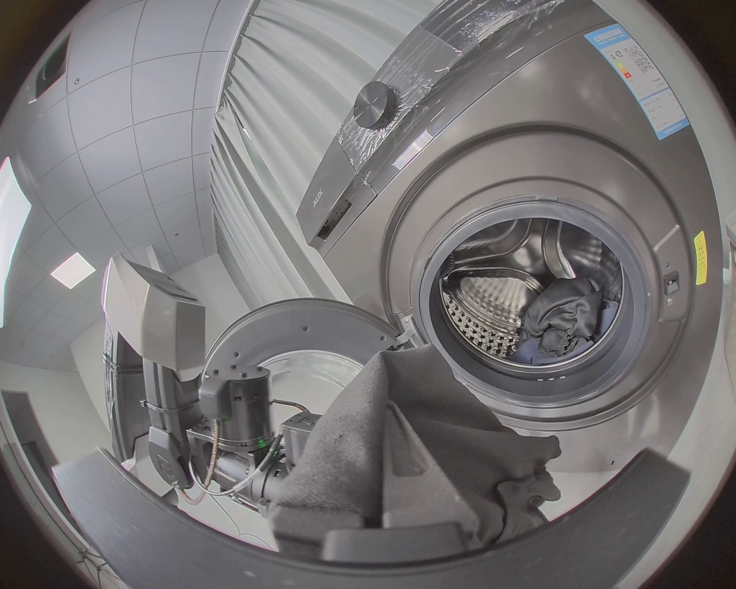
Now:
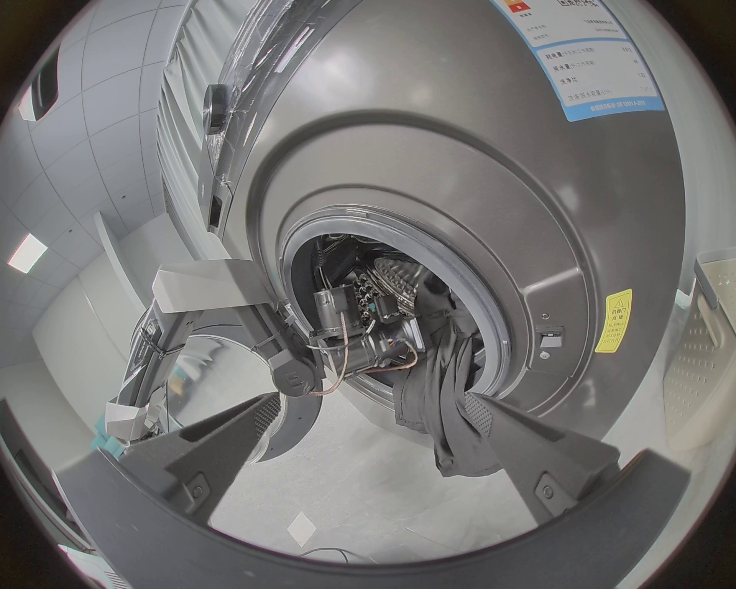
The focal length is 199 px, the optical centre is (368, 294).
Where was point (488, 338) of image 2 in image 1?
[638, 298]
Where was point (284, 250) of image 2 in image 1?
[438, 248]
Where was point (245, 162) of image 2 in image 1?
[412, 156]
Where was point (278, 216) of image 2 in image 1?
[438, 212]
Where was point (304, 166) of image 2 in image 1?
[492, 161]
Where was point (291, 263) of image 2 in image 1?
[445, 261]
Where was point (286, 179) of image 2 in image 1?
[465, 173]
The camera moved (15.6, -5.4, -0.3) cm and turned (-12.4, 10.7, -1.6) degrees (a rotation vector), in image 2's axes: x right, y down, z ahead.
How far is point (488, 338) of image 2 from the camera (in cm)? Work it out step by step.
In image 1: (638, 298)
Lens distortion: too large to triangulate
Estimated depth: about 15.1 cm
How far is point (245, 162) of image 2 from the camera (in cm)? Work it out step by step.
In image 1: (412, 156)
Lens distortion: too large to triangulate
Estimated depth: about 17.1 cm
